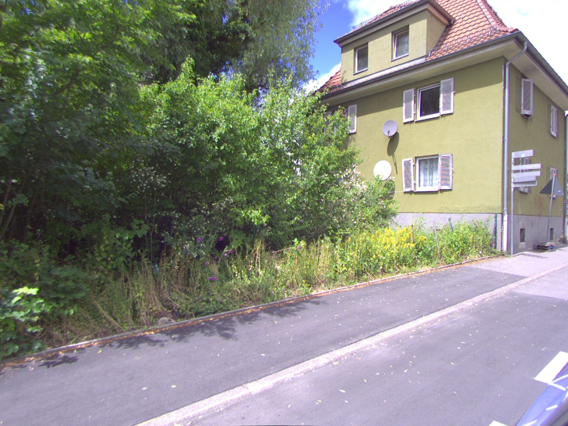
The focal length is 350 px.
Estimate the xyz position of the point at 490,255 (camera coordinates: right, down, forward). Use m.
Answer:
(6.38, 1.25, 11.04)

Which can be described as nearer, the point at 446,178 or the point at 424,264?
the point at 424,264

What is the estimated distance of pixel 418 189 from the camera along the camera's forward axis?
14166 mm

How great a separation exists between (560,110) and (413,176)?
8.70 meters

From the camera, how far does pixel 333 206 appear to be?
7.96 metres

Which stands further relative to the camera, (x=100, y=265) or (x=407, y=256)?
(x=407, y=256)

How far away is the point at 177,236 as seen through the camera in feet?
19.7

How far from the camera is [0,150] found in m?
3.99

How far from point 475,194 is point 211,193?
972cm

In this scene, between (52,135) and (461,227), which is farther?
(461,227)

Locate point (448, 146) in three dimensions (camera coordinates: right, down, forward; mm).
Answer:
(6148, -2383, 13255)

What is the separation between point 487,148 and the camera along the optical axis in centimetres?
1229

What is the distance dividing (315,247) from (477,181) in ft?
26.1

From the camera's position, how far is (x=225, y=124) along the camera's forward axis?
5.82 m

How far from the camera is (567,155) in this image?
697 inches

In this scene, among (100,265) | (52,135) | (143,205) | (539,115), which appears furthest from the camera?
(539,115)

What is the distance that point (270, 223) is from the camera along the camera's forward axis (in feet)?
23.8

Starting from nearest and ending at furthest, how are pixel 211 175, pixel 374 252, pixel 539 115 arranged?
pixel 211 175
pixel 374 252
pixel 539 115

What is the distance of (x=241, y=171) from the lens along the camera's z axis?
6827 millimetres

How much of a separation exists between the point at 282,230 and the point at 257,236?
1425 mm

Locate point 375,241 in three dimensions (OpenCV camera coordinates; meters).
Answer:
(2.11, 0.62, 8.18)

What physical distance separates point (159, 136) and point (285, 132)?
267 cm

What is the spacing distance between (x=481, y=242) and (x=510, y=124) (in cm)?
420
